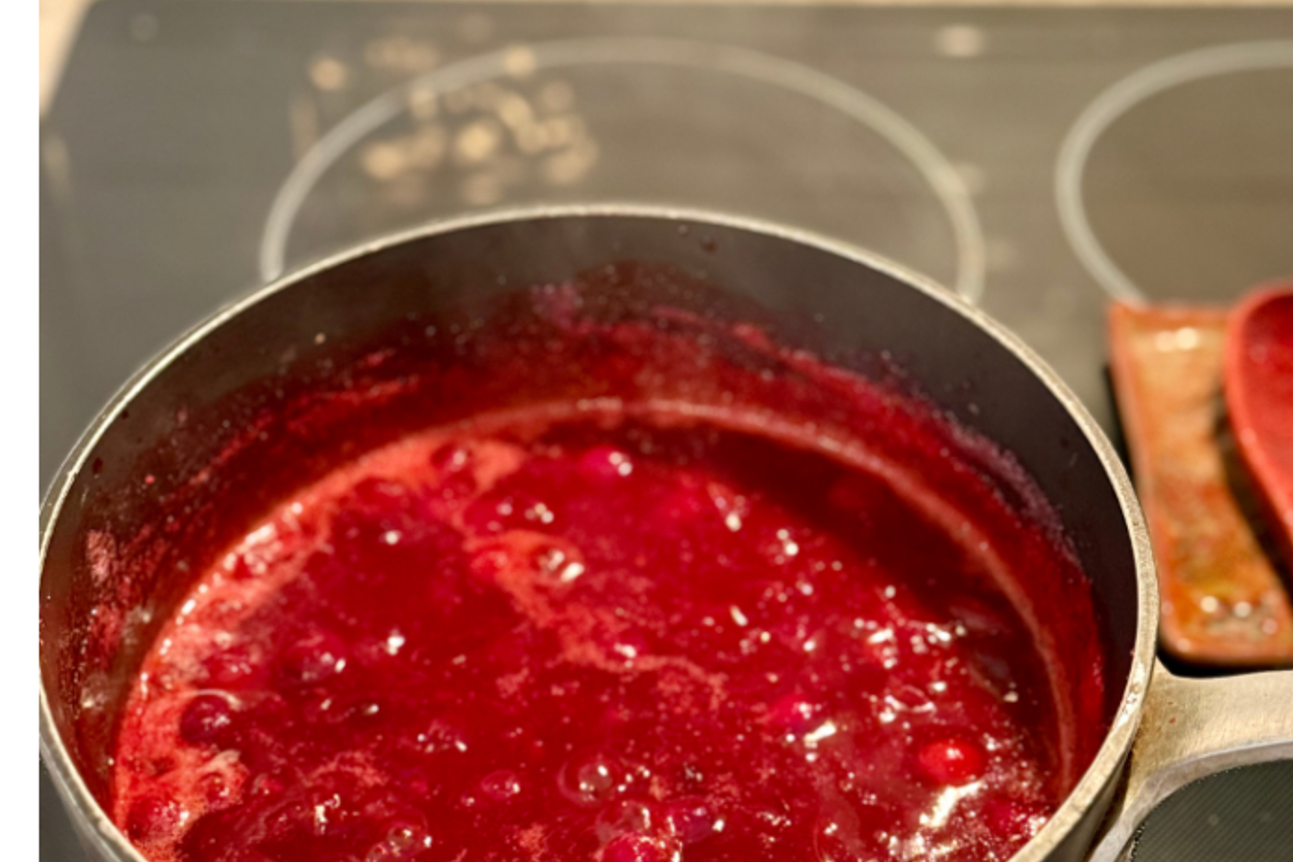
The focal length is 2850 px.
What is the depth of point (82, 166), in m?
0.736
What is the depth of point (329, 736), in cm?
56.1
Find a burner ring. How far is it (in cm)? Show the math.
Pixel: (636, 54)
Opposite edges: (339, 123), (955, 168)
Apparent size = √((955 - 339)² + (168 - 123)²) = 618 px
True size ≈ 16.5 cm
Distance = focal length × true size / apparent size = 2850 × 16.5 / 618 = 76.1 cm
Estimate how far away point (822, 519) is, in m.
0.609
